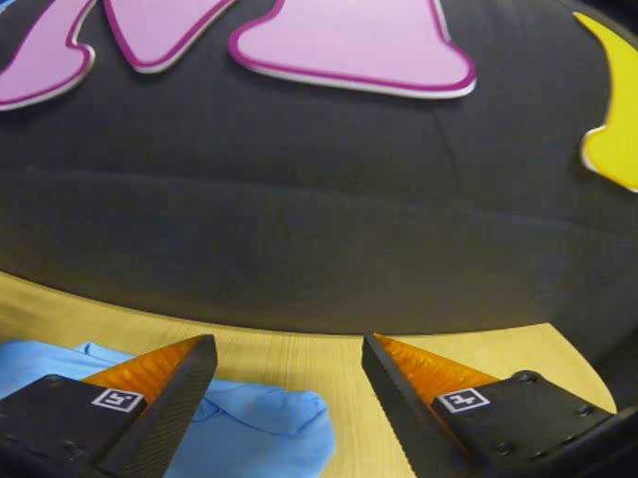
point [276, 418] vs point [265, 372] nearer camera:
Point [276, 418].
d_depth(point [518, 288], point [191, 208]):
89 mm.
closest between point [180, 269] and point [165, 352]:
Point [165, 352].
